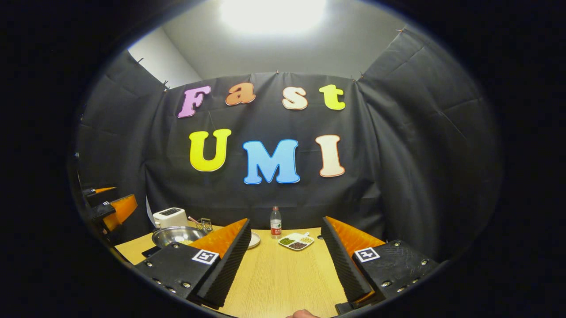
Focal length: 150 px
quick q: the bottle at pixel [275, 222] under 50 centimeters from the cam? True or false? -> False
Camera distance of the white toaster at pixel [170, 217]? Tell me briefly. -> Its depth is about 50.1 centimeters.
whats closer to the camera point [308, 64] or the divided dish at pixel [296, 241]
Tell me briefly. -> It looks like the divided dish at pixel [296, 241] is nearer.
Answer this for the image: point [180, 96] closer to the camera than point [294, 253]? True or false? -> False
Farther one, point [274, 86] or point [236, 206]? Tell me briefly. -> Farther: point [274, 86]
